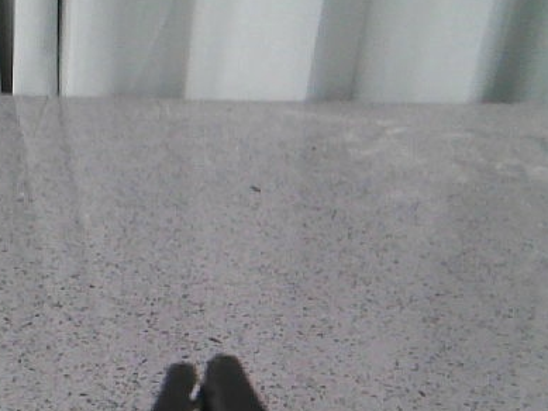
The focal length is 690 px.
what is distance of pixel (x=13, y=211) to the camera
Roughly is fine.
0.43 metres

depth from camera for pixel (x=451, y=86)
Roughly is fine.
0.70 metres

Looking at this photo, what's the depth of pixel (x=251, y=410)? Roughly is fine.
0.09 metres

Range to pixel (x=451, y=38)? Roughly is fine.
0.68 metres

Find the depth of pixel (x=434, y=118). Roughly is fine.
0.67 metres

